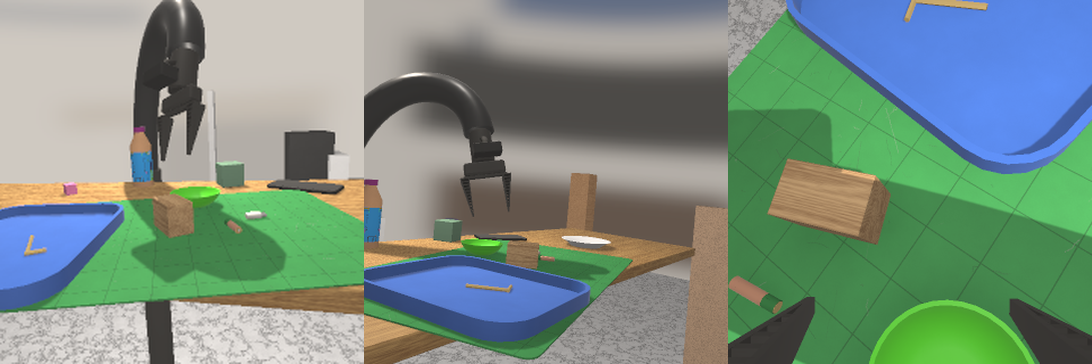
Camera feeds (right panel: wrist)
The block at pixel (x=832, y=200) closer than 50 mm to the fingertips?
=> no
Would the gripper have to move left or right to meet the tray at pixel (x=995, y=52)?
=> right
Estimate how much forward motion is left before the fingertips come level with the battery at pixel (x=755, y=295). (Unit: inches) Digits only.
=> 4.3
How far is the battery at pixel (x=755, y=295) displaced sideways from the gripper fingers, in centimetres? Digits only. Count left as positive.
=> 11.1
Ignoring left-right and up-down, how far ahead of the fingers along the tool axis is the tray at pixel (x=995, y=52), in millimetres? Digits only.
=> 146
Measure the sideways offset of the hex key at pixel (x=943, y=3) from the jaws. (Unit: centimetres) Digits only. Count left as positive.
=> -3.8
